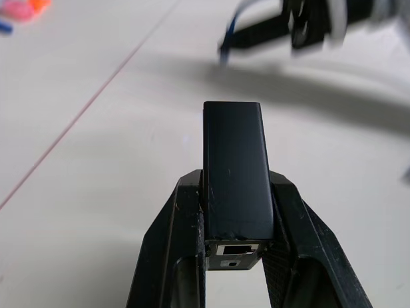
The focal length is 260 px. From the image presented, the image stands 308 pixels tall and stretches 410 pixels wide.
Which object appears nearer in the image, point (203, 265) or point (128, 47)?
point (203, 265)

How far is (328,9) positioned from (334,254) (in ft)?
0.69

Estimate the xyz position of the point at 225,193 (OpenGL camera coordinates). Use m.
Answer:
(0.006, -0.011, -0.072)

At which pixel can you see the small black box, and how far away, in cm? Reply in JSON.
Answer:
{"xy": [234, 168], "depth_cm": 7.6}

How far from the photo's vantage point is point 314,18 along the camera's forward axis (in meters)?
0.21

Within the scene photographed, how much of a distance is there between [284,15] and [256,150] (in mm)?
203

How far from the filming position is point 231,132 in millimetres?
83

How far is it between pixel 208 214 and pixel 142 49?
0.988 feet

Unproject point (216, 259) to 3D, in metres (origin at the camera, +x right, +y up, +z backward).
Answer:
(0.003, -0.031, -0.077)

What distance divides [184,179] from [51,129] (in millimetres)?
186

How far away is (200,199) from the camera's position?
75 mm

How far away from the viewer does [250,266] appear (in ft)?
0.27

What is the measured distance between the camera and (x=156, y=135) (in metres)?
0.22

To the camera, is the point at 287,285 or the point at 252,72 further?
the point at 252,72

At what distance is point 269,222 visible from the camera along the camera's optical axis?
6.7cm

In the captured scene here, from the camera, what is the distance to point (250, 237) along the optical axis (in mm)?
66

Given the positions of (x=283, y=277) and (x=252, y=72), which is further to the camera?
(x=252, y=72)

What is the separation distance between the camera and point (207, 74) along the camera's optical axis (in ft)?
0.92
